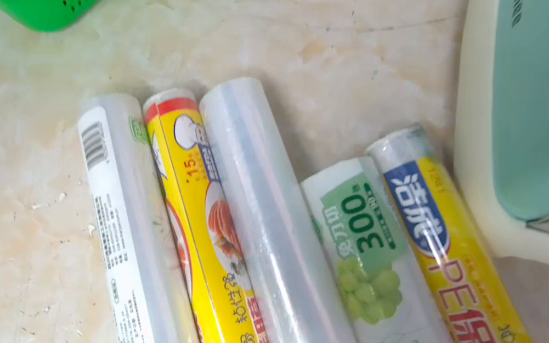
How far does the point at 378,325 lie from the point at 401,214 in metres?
0.066

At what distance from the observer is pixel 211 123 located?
9.84 inches

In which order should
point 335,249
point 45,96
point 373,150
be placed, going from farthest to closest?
point 45,96 > point 373,150 > point 335,249

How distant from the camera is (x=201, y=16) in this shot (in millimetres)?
317

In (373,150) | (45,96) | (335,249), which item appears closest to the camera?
(335,249)

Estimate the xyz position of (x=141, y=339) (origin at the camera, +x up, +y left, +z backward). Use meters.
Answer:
(-0.089, 0.076, -0.196)

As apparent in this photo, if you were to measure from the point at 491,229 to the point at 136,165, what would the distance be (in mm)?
220

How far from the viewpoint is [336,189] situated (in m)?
0.232

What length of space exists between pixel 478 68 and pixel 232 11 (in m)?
0.185

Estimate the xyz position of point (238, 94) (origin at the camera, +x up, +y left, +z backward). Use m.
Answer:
(0.048, 0.027, -0.249)

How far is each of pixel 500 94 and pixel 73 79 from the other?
1.012 feet

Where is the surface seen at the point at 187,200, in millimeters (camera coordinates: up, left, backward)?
(-17, 57, -230)

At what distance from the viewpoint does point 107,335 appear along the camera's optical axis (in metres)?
0.236

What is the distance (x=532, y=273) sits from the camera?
0.894 ft

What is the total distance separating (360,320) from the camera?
220 mm

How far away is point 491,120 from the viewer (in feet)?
0.858

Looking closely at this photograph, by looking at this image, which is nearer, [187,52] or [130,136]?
[130,136]

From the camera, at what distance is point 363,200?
0.753ft

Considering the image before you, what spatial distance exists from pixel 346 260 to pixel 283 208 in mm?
46

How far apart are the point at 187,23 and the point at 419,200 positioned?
0.725ft

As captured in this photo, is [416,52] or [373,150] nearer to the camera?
[373,150]

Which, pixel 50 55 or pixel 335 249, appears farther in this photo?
pixel 50 55

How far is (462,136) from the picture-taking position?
0.278 meters
